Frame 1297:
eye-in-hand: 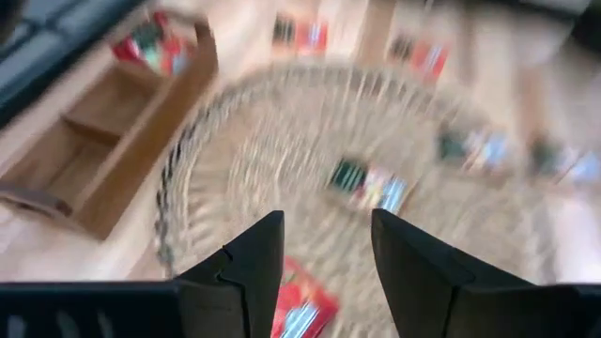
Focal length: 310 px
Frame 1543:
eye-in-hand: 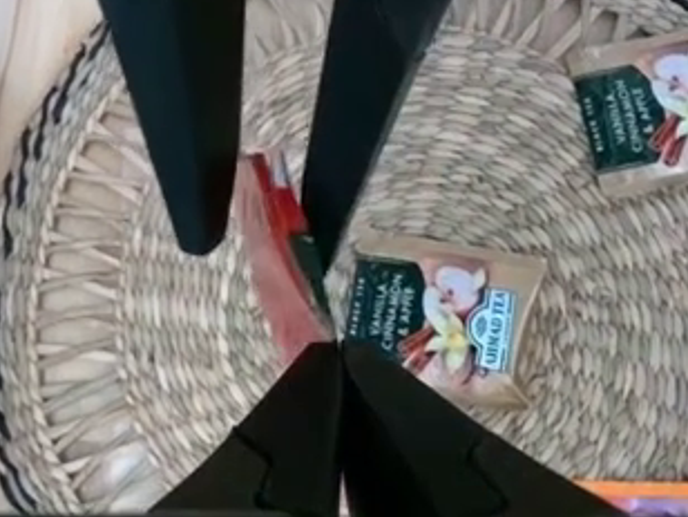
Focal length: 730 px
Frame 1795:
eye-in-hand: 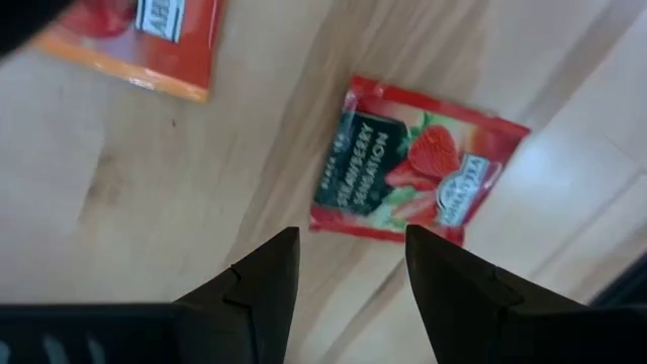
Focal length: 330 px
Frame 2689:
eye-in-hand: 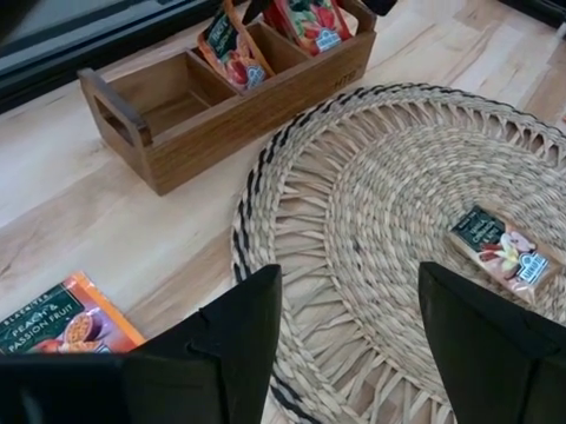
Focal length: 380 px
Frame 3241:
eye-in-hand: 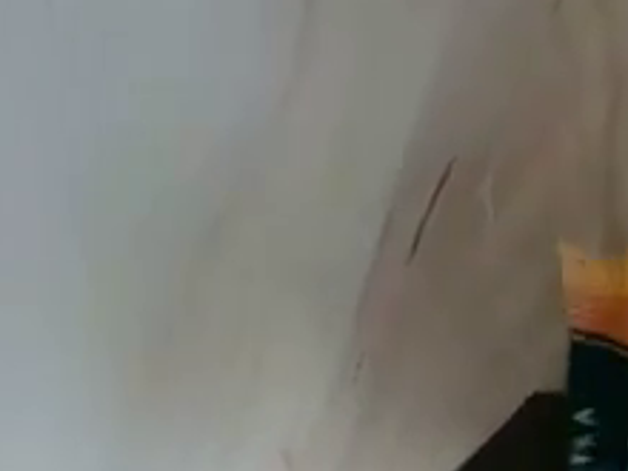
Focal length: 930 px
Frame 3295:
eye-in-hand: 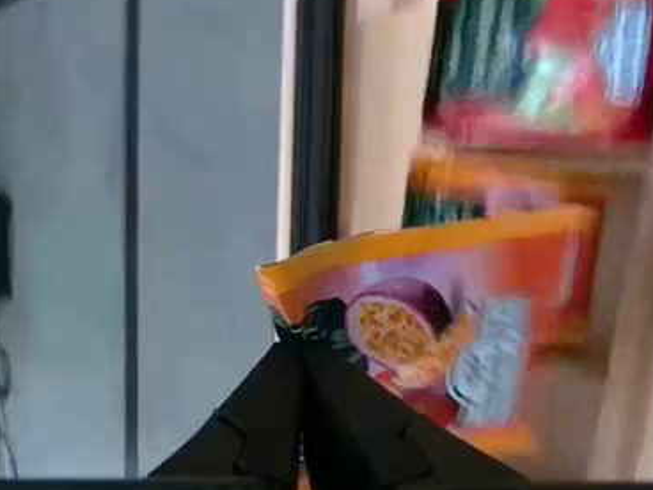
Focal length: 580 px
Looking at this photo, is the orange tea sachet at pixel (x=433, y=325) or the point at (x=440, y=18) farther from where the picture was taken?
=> The point at (x=440, y=18) is farther.
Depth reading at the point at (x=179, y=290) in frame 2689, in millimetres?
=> Roughly 248 mm from the viewpoint.
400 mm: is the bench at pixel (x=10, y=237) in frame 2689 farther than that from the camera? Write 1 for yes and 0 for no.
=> 0
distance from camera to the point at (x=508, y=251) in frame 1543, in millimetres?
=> I'd say 312 mm.
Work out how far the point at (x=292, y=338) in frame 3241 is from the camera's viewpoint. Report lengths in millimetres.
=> Around 96 mm.
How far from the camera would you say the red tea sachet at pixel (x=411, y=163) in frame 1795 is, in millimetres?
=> 137 mm or so.
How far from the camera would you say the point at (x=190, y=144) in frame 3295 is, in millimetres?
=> 1617 mm, roughly.
